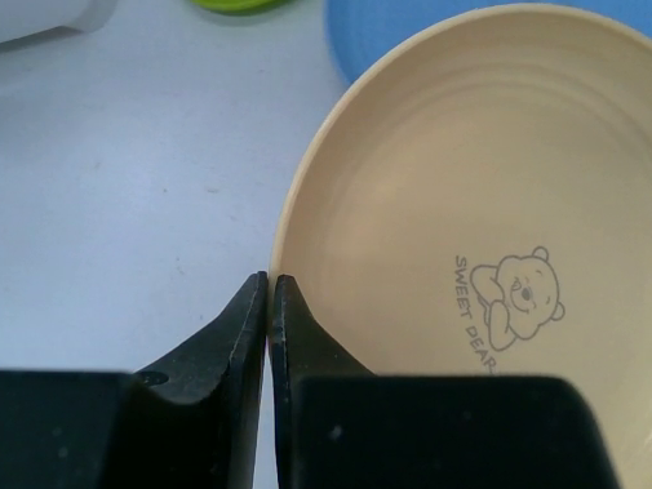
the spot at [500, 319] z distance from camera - 165 millimeters.
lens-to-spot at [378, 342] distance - 163 millimeters.
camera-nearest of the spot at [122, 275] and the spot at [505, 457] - The spot at [505, 457].
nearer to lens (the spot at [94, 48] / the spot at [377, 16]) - The spot at [377, 16].
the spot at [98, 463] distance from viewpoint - 30 millimeters.
